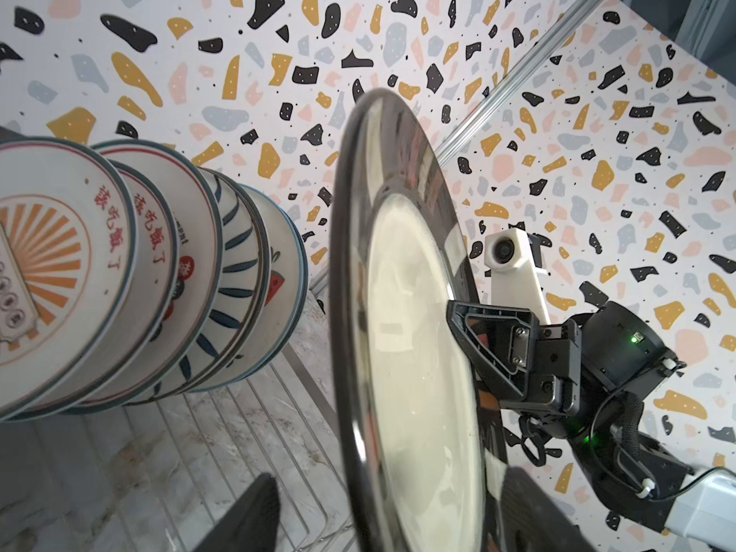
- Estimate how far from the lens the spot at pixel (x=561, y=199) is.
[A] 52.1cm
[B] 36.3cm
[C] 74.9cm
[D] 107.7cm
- [C]
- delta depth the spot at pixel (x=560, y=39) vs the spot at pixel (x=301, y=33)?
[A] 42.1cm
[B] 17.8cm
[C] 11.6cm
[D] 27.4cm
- [D]
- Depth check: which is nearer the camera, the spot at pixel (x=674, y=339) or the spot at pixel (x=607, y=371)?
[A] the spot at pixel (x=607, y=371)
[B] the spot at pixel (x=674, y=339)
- [A]
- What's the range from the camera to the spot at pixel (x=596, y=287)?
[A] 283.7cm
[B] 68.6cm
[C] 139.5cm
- [B]
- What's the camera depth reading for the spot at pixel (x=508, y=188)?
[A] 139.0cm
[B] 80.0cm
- [B]
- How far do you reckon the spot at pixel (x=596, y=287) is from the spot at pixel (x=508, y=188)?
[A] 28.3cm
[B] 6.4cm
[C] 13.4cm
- [A]
